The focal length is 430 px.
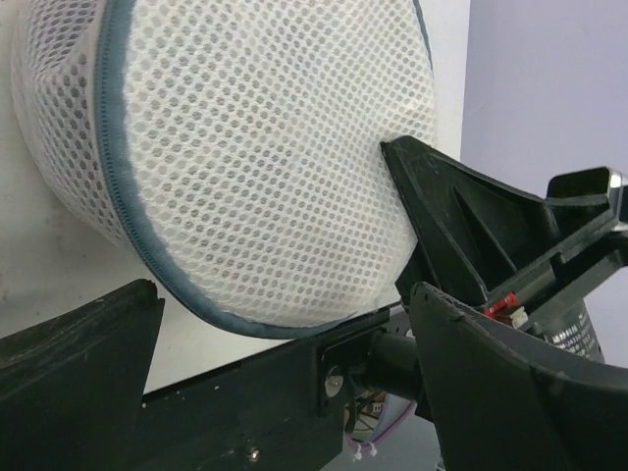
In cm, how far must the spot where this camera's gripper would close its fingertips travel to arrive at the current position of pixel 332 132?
6.3

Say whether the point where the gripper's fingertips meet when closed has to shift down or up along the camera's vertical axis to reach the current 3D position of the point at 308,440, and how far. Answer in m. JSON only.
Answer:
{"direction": "down", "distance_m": 0.173}

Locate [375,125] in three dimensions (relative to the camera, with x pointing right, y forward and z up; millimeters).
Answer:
(26, 183, 47)

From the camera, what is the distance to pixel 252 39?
13.7 centimetres

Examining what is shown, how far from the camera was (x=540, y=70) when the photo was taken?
621 mm

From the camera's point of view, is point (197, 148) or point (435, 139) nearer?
point (197, 148)

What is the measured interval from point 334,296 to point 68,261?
141 mm

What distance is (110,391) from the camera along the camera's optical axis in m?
0.108

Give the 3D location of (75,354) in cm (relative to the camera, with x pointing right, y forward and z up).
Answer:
(-5.3, 9.1, -2.6)

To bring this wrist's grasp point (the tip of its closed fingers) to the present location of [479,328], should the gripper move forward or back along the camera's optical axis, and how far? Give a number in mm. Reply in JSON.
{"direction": "back", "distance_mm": 51}

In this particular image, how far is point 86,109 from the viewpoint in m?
0.118

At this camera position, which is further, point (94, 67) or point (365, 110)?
point (365, 110)

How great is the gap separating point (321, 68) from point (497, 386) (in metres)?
0.123

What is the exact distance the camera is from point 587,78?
0.589 meters

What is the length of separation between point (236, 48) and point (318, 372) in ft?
1.058

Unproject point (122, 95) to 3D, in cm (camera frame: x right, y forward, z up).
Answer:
(-5.1, 11.1, 3.7)

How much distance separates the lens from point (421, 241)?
199mm

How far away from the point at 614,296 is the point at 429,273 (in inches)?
20.39

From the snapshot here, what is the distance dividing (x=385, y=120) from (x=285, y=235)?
72mm

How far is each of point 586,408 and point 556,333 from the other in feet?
0.546

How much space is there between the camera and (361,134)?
17.8 centimetres

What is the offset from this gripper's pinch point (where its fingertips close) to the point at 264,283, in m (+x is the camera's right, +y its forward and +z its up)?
(-0.007, 0.005, 0.002)

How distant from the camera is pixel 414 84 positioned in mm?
193

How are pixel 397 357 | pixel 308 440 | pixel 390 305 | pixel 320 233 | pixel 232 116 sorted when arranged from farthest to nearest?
pixel 390 305 → pixel 397 357 → pixel 308 440 → pixel 320 233 → pixel 232 116

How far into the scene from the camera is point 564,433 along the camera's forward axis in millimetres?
63

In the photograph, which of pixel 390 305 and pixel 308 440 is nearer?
pixel 308 440

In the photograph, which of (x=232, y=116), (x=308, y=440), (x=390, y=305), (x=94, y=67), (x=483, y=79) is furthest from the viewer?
(x=483, y=79)
